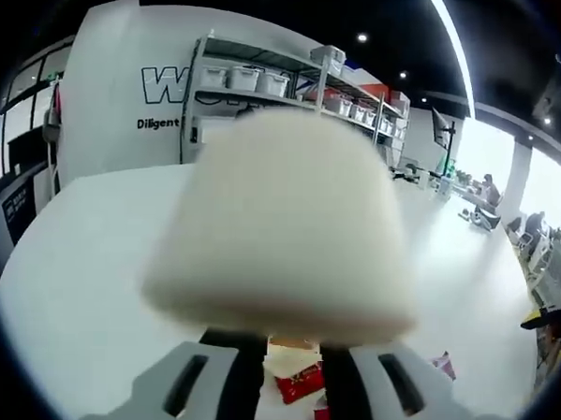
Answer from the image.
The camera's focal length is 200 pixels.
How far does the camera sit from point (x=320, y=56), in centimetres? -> approx. 202.3 centimetres
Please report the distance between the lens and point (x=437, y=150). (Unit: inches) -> approx. 143.2 inches
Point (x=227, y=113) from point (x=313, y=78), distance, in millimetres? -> approx. 1434 millimetres
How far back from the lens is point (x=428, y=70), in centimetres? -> approx. 222.7 centimetres
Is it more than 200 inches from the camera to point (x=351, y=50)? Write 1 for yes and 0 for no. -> 0
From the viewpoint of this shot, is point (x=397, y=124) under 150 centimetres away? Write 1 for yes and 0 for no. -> 0
